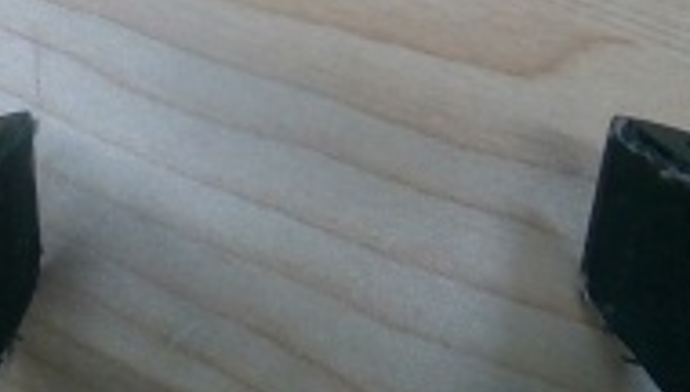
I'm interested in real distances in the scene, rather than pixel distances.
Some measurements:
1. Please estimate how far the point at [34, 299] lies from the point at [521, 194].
about 0.067 m
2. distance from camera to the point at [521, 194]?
about 0.113 m
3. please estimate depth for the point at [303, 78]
about 0.117 m
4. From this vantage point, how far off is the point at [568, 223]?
about 0.112 m
